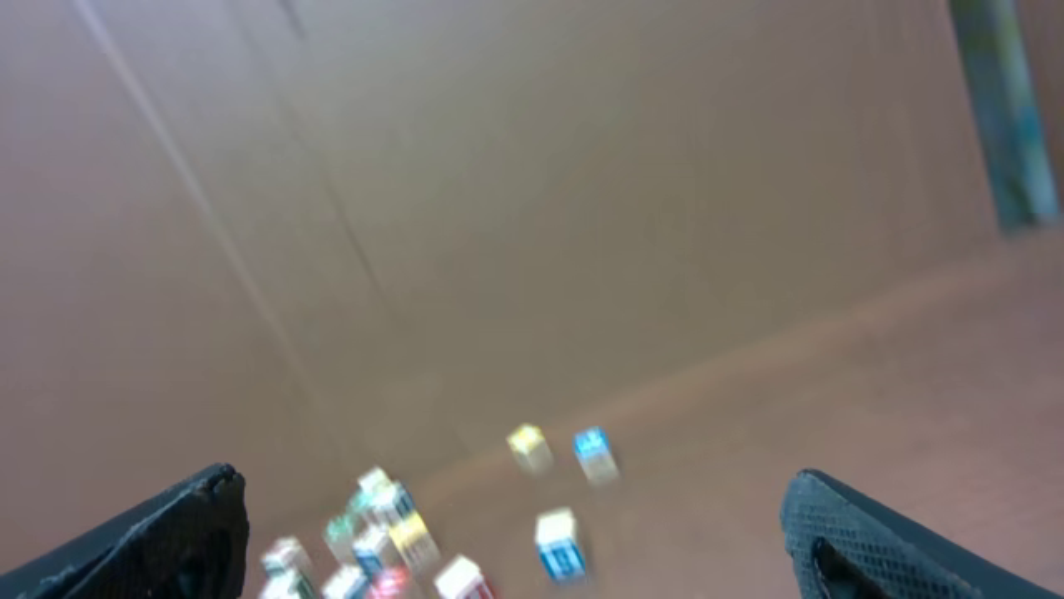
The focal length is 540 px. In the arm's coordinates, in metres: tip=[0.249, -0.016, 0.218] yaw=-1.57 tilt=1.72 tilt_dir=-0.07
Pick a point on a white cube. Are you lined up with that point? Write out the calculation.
White cube: pixel (459, 573)
Where the gripper would land, going straight down: below the picture
Offset right in the picture ~ -0.153 m
Offset up in the picture ~ 0.260 m
Picture right, in the arm's axes = (cos(yaw), sin(yaw)) = (cos(-1.57), sin(-1.57)) = (0.001, -1.000)
Picture up, in the arm's axes = (-sin(yaw), cos(yaw)) = (1.000, 0.001)
Move = offset right * picture right + offset up * picture up = -0.153 * (0.001, -1.000) + 0.260 * (1.000, 0.001) = (0.260, 0.153) m
Goal = tip + move = (0.249, -0.016) + (0.260, 0.153) = (0.509, 0.137) m
Distance to move = sqrt(0.260**2 + 0.153**2) = 0.302 m
Lined up (within 0.02 m)? 0.302 >= 0.02, so no
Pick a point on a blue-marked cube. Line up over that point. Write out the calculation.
Blue-marked cube: pixel (589, 443)
Where the gripper would land, going straight down: below the picture
Offset right in the picture ~ -0.033 m
Offset up in the picture ~ 0.367 m
Picture right, in the arm's axes = (cos(yaw), sin(yaw)) = (cos(-1.57), sin(-1.57)) = (0.001, -1.000)
Picture up, in the arm's axes = (-sin(yaw), cos(yaw)) = (1.000, 0.001)
Move = offset right * picture right + offset up * picture up = -0.033 * (0.001, -1.000) + 0.367 * (1.000, 0.001) = (0.367, 0.033) m
Goal = tip + move = (0.249, -0.016) + (0.367, 0.033) = (0.616, 0.017) m
Distance to move = sqrt(0.367**2 + 0.033**2) = 0.368 m
Lined up already (within 0.02 m)? 0.368 >= 0.02, so no
